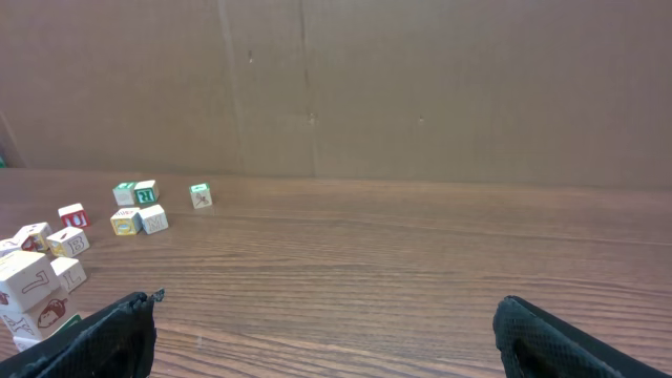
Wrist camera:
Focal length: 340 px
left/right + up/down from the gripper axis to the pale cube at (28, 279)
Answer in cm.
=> left by 24.8 cm; down by 11.1 cm
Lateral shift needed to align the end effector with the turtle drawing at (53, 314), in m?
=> left by 0.247 m
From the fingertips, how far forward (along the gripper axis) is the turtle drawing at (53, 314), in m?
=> ~0.150 m
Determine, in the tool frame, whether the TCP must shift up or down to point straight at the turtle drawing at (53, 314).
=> down
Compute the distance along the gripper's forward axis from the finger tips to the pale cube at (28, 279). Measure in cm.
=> ~14.4 cm
